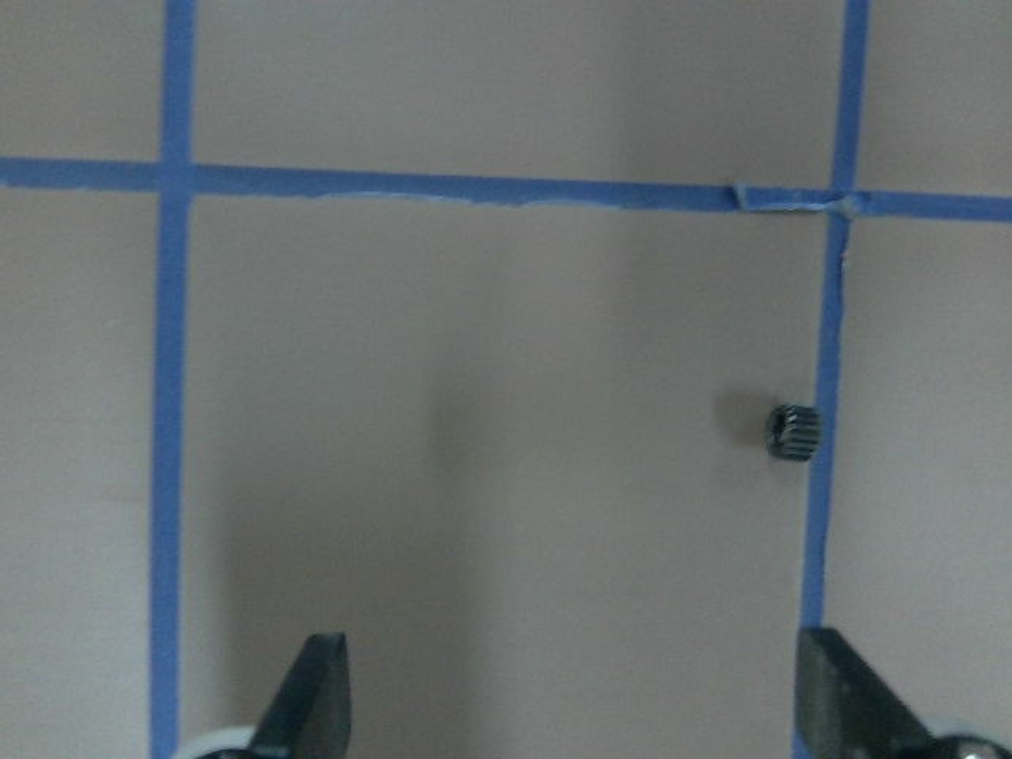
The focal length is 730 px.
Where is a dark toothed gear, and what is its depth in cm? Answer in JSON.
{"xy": [792, 427], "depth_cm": 28.5}
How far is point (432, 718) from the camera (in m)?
0.28
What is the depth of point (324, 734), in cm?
12.7
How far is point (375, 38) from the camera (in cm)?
26.2
